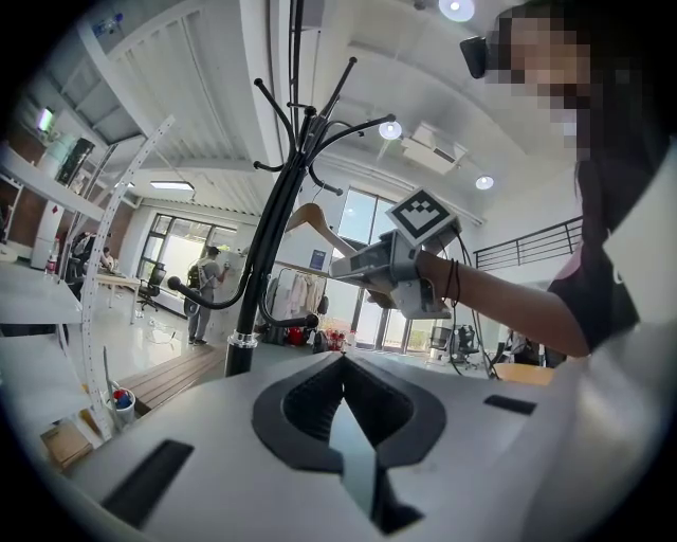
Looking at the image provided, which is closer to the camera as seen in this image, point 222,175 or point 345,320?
point 222,175

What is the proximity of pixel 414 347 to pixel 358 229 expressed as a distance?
3.80m

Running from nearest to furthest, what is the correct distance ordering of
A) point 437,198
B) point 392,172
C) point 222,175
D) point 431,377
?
point 431,377 < point 437,198 < point 222,175 < point 392,172

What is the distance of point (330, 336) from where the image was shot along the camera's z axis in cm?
348.0

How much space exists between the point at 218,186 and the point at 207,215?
144.3cm

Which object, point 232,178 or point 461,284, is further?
point 232,178

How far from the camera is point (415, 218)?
0.591 ft

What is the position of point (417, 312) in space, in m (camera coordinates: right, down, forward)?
(0.095, 0.052, 0.186)

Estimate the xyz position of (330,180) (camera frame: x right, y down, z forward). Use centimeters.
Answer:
(-31.0, -259.7, 418.0)

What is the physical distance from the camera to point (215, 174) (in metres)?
1.97

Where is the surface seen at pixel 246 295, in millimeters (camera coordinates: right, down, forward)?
(-167, 43, 257)

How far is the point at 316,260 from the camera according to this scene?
3671mm

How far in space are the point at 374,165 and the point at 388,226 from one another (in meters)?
1.82

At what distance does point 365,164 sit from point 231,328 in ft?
17.21

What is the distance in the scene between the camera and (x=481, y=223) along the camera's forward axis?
15.621ft

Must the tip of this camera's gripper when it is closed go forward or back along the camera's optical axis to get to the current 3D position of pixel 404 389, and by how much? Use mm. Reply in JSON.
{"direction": "back", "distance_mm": 50}

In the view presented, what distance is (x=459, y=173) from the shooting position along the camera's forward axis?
3.88 m

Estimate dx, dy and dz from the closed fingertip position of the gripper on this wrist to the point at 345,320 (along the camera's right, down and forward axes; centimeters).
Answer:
(8.8, 115.1, 374.3)

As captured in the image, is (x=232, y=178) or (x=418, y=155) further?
(x=418, y=155)

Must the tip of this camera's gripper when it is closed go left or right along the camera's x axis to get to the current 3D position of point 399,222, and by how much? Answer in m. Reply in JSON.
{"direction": "right", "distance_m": 0.064}

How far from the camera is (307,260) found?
3.64m

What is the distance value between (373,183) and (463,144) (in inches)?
109.98

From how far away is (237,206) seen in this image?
3298 millimetres

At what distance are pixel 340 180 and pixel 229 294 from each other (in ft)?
13.39

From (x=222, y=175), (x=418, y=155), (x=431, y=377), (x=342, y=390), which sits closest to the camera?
(x=431, y=377)

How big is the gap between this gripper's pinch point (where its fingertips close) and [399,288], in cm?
11.7

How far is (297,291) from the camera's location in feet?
10.74
